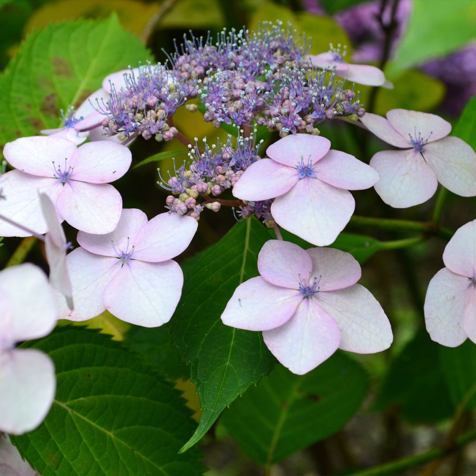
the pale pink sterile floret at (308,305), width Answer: Maybe 3.8 centimeters.
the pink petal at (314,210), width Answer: Maybe 2.0 centimeters.
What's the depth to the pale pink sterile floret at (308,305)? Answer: Approximately 21.7 centimeters.
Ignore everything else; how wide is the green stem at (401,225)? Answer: 0.3 centimeters, roughly.
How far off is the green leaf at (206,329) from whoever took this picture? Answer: It's about 22.6 centimeters away.
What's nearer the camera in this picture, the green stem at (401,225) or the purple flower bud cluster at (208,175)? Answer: The purple flower bud cluster is nearer.
